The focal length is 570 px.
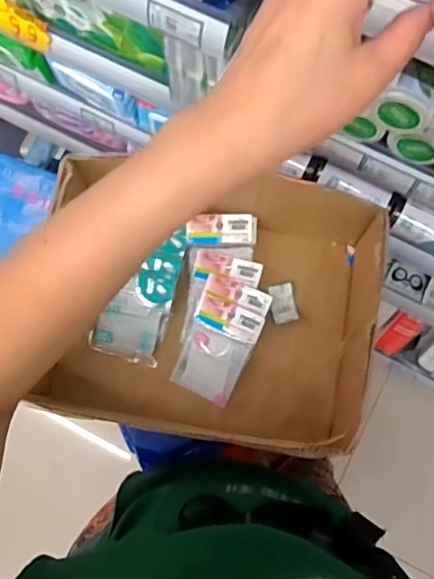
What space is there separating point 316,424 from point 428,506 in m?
0.791

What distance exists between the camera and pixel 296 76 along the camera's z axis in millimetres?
243

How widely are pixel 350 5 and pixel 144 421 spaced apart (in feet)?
1.959

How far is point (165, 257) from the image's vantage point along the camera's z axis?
713mm

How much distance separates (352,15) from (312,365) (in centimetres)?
54.2

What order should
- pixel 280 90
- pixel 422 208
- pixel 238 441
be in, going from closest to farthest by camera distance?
1. pixel 280 90
2. pixel 238 441
3. pixel 422 208

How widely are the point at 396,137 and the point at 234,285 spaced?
0.834 feet

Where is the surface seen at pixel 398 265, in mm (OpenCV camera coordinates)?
(343, -44, 1077)

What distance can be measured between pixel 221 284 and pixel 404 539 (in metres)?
0.971

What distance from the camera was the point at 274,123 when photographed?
24.7cm

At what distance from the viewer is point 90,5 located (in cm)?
68.6

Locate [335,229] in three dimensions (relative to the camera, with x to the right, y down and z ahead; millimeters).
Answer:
(159, -81, 767)

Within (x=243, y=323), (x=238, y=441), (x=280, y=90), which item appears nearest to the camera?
(x=280, y=90)

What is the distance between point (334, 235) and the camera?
2.515ft

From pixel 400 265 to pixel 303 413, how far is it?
1.555ft

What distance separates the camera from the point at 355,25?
246mm

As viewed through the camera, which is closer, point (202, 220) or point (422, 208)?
point (202, 220)

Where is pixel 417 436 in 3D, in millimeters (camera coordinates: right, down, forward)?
(480, 351, 1360)

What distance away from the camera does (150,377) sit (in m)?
0.728

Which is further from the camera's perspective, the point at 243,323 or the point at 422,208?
the point at 422,208

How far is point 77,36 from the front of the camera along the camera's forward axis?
783 mm

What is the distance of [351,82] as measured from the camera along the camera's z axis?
0.252m

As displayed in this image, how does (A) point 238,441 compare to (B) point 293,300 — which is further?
(B) point 293,300
